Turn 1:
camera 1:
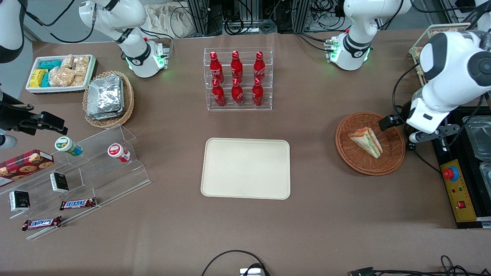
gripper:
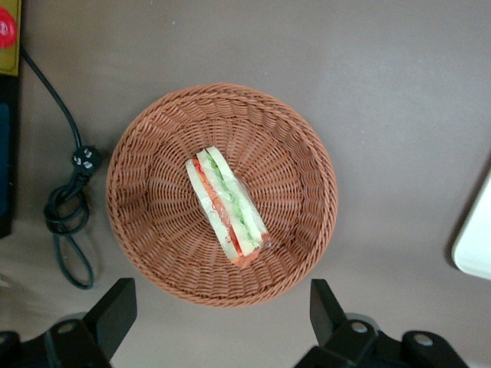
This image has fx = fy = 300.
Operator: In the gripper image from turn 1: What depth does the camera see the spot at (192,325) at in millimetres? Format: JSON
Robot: {"value_mm": 482}
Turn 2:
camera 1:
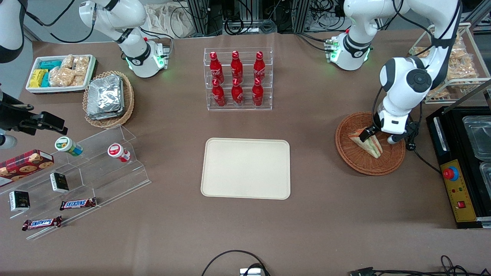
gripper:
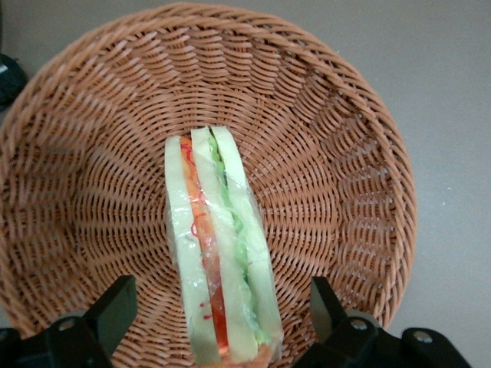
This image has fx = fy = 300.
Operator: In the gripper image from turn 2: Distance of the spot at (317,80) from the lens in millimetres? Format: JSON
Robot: {"value_mm": 200}
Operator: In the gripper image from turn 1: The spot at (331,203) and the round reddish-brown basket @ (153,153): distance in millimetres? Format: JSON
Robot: {"value_mm": 243}
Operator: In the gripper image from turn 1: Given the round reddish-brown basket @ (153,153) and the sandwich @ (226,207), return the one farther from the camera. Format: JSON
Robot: {"value": "round reddish-brown basket"}
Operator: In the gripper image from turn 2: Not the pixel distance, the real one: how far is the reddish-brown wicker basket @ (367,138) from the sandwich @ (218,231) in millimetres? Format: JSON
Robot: {"value_mm": 119}
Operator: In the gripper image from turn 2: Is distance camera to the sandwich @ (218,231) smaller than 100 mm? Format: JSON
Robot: {"value": false}
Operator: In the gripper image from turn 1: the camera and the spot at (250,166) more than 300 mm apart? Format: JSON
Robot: {"value": true}
